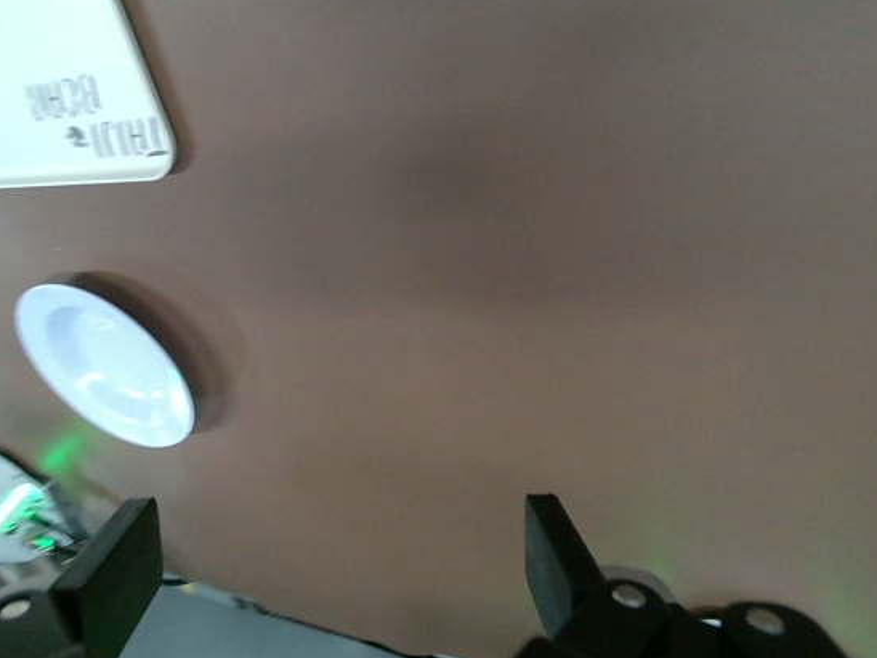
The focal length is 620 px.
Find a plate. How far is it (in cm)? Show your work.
Location: (101, 363)
Edge pixels: (24, 292), (183, 437)
Size in pixels = sqrt((183 - 24)**2 + (437 - 292)**2) = 215 px
True size ~ 21.7 cm
Depth = focal length * true size / size in pixels = 620 * 21.7 / 215 = 62.6 cm
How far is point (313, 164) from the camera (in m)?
0.44
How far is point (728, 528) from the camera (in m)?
0.48
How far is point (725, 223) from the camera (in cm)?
35.2
